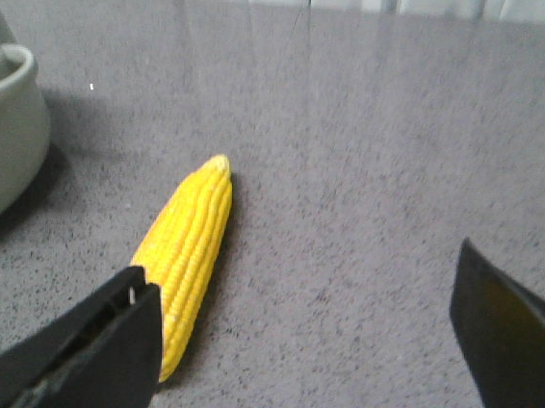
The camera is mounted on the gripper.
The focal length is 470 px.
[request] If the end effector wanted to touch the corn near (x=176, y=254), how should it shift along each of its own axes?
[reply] 3.0 inches left / 3.2 inches down / 6.1 inches forward
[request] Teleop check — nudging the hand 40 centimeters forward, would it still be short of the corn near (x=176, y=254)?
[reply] no
